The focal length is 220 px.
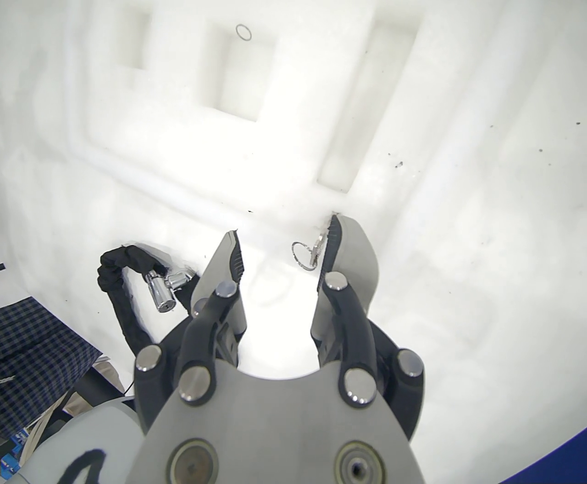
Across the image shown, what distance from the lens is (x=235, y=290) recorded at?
89 millimetres

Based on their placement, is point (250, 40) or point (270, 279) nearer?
point (250, 40)

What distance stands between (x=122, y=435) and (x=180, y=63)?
0.622m

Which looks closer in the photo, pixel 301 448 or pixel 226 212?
pixel 301 448

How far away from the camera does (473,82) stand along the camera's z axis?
0.119 metres

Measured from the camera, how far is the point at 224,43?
15.0 cm

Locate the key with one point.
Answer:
(313,250)

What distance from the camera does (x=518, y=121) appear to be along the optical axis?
0.393 feet

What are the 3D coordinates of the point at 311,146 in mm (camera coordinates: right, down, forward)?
(16, -61, 154)

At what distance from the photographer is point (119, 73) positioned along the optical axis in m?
0.186

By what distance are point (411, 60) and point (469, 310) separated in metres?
0.184

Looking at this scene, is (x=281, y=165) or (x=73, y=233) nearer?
(x=281, y=165)

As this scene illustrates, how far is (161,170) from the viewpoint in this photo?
0.205 meters

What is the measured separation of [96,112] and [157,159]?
0.091 meters

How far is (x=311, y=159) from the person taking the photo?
15.7 centimetres

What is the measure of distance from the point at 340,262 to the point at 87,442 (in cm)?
59.9

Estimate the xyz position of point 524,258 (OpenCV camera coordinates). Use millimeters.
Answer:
(166, 18, 142)

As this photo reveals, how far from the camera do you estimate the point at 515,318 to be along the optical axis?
0.511 ft
